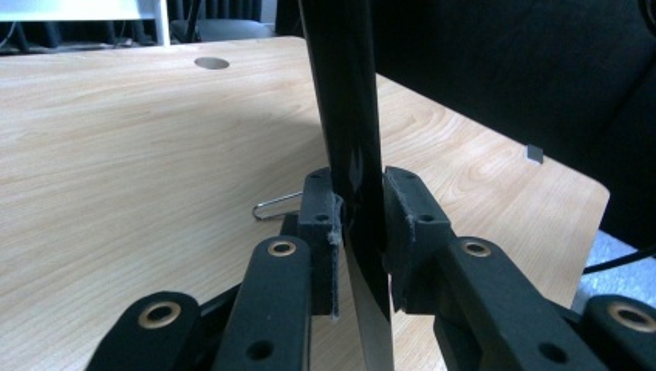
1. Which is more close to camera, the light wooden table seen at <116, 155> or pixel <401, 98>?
The light wooden table seen at <116, 155>
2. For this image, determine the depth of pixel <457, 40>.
Roughly 1.224 meters
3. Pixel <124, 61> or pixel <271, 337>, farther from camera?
Pixel <124, 61>
